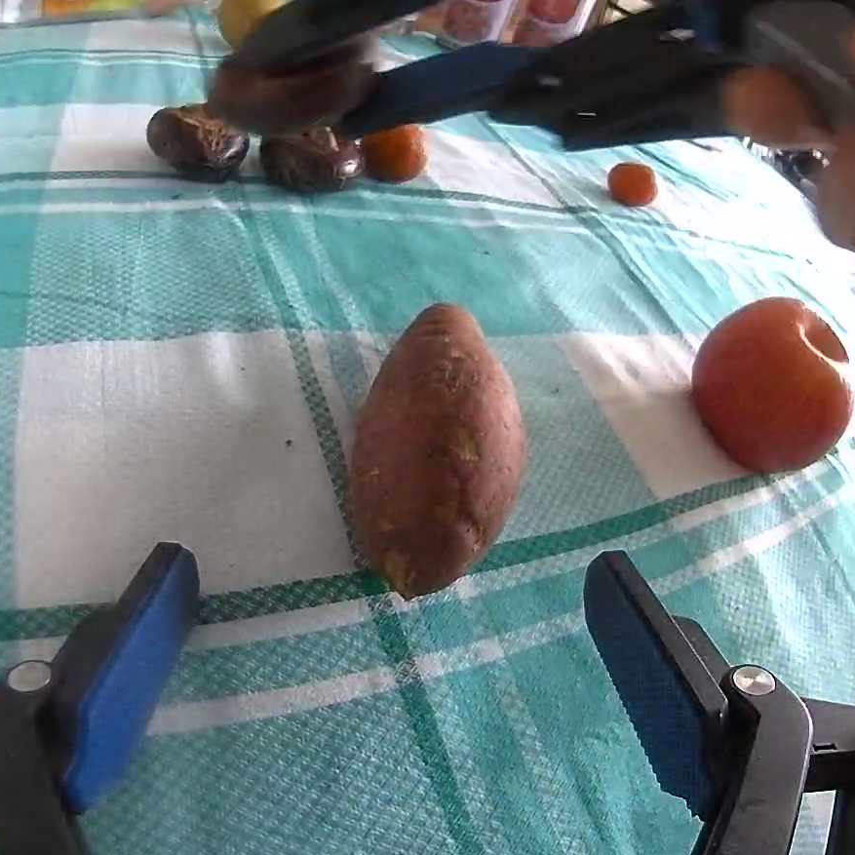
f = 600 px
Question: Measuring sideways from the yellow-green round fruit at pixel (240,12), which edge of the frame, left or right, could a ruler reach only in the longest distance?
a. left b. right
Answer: b.

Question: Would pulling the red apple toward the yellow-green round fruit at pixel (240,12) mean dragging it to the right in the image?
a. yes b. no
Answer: b.

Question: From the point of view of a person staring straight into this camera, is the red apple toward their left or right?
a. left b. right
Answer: a.

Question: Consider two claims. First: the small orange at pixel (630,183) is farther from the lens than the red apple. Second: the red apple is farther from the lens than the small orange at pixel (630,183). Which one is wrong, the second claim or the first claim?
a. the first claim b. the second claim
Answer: b.

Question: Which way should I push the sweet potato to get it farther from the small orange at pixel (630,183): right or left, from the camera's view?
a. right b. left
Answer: b.

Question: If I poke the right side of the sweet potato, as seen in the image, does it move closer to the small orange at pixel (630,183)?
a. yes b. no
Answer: b.

